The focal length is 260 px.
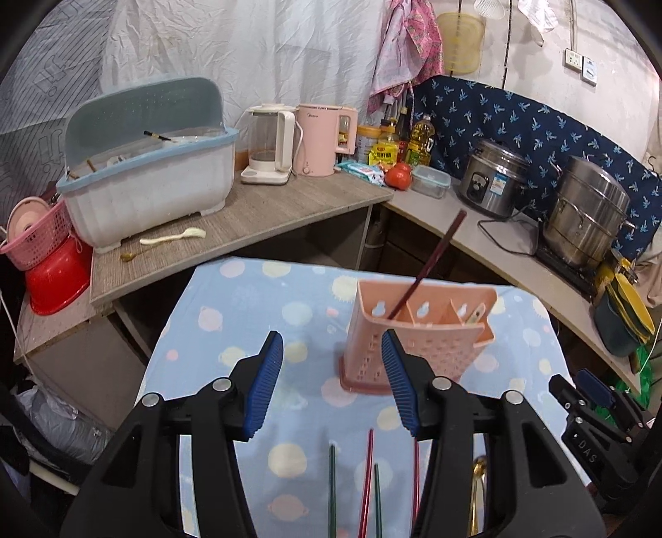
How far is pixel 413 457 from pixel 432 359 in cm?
13.4

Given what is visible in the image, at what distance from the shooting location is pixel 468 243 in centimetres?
61.6

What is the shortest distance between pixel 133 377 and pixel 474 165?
4.079ft

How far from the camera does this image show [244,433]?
6.2 cm

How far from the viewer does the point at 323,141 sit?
0.706m

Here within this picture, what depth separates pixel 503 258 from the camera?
58.7 centimetres

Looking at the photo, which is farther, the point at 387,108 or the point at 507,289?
the point at 387,108

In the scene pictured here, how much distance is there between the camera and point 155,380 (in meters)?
0.268

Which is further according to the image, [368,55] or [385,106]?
[385,106]

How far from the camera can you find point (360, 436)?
265 mm

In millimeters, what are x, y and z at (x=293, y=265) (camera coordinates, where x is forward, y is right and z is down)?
(477, -71, -5)

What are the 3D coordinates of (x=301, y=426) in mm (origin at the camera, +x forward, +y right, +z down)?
(268, -37, 193)

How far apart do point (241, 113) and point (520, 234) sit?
3.432 feet

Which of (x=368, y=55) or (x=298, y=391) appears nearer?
(x=298, y=391)

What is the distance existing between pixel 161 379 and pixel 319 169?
0.705m

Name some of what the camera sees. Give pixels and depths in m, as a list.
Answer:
- blue-lidded dish rack (148, 187): 0.364 m
- cream fork (173, 238): 0.432 m
- dark red chopstick (430, 265): 0.259 m
- L-shaped counter (257, 216): 0.534 m
- pink slotted utensil caddy (413, 343): 0.243 m

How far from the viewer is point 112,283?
0.321 m

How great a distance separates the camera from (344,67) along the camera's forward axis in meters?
0.777
